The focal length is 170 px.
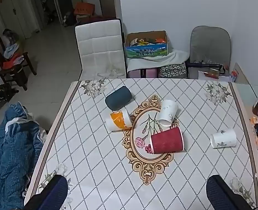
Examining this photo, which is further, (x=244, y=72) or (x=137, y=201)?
(x=244, y=72)

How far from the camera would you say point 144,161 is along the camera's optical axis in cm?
56.5

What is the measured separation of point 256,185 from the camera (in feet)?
1.420

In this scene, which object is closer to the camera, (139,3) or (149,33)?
(139,3)

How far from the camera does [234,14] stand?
1095 millimetres

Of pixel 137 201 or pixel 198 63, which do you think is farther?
pixel 198 63

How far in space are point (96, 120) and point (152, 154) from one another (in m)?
0.282

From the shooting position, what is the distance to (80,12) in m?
3.506

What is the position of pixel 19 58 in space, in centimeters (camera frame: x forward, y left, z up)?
(195.8, 151.7, 69.1)

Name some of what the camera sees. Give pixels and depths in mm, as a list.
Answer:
- red ribbed cup (167,141): 535 mm
- blue blanket (1,159): 864 mm
- box (147,44): 1275 mm
- dark teal cup (119,100): 717 mm
- patterned tablecloth (107,187): 511 mm
- orange-and-white cup (118,121): 618 mm

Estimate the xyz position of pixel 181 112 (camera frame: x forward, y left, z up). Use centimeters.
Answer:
(69.9, -22.4, -2.8)

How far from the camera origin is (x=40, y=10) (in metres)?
3.897

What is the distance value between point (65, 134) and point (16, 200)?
644 mm

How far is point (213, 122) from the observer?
64.7cm

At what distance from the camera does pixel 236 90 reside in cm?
76.5

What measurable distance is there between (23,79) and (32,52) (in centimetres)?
126.6

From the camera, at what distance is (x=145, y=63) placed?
4.419 ft

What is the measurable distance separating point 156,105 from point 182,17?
38.36 inches
